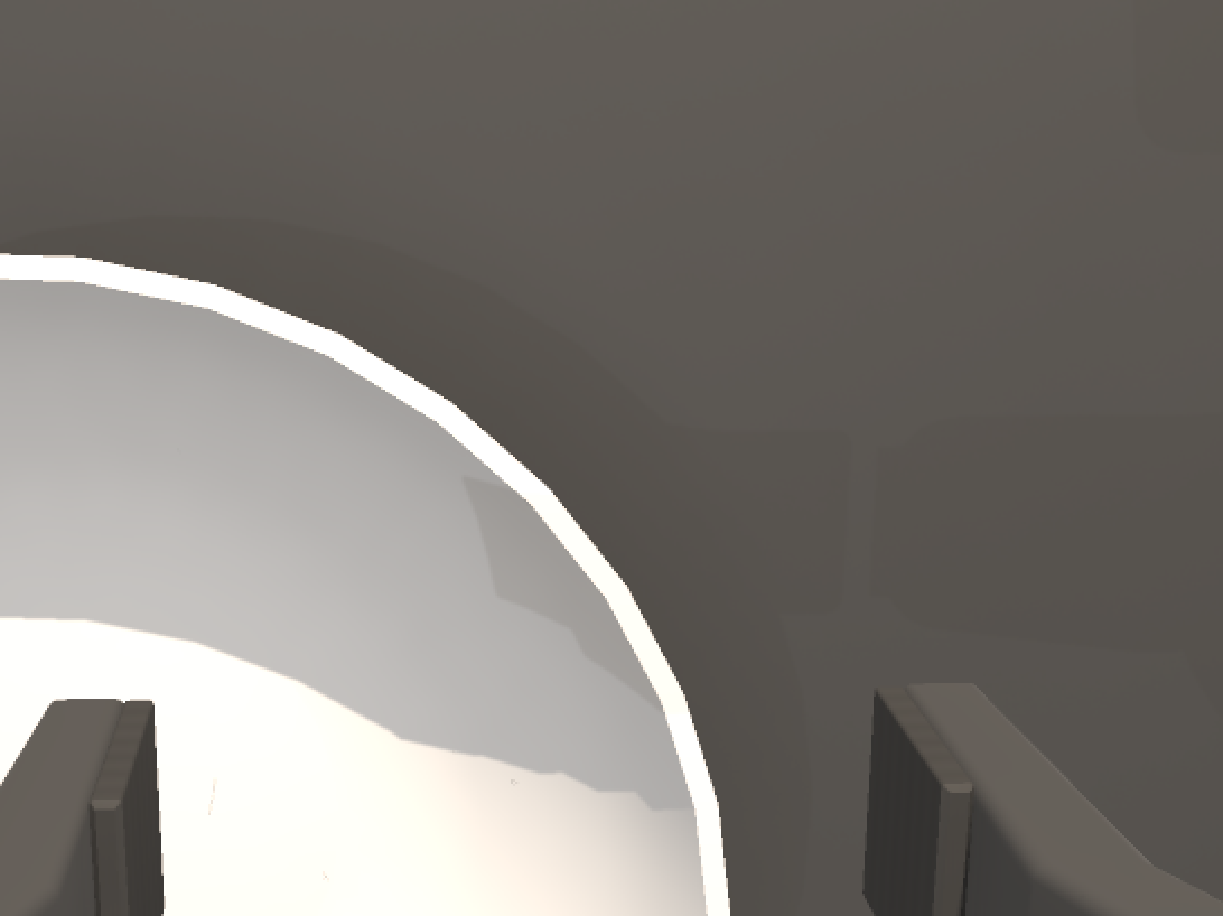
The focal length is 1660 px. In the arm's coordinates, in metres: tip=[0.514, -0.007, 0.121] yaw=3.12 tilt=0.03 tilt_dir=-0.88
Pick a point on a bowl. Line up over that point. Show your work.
Bowl: pixel (10, 536)
Going straight down, the gripper lands at: (481, 521)
Gap right in the picture ≈ -0.069 m
Gap up in the picture ≈ -0.008 m
Picture right, in the arm's axes = (cos(yaw), sin(yaw)) = (cos(3.12), sin(3.12)) = (-1.000, 0.022)
Picture up, in the arm's axes = (-sin(yaw), cos(yaw)) = (-0.022, -1.000)
Move = gap right × picture right + gap up × picture up = -0.069 × (-1.000, 0.022) + (-0.008) × (-0.022, -1.000) = (0.069, 0.006) m
Goal = tip + move = (0.514, -0.007) + (0.069, 0.006) = (0.583, -0.001) m
Length of the move = √(0.069² + 0.006²) = 0.069 m
Already lined up (within 0.02 m)? 0.069 ≥ 0.02, so no
